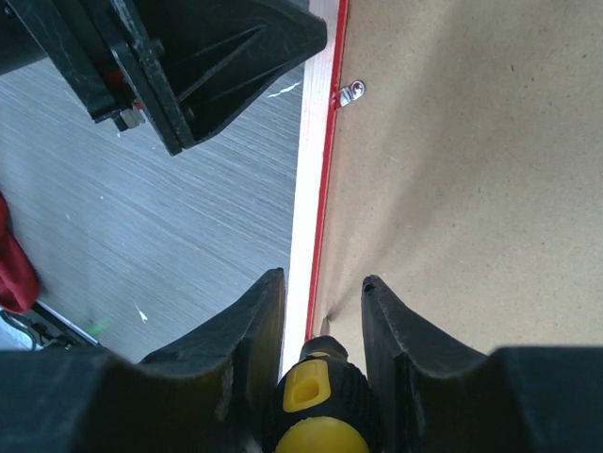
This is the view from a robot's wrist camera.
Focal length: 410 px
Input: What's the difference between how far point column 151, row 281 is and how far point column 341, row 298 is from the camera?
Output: 0.123 metres
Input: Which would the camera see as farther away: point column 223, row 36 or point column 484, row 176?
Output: point column 484, row 176
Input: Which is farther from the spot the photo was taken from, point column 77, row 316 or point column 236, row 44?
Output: point column 77, row 316
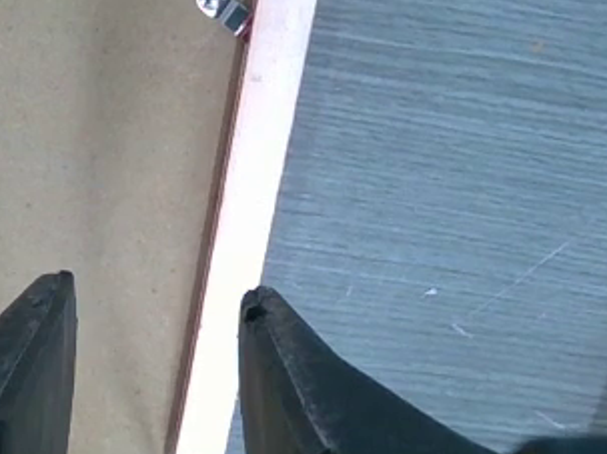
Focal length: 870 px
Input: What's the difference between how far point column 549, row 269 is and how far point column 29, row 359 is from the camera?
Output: 0.188 metres
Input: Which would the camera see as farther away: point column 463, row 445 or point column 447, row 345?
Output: point column 447, row 345
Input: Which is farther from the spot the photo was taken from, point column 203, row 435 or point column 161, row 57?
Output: point column 203, row 435
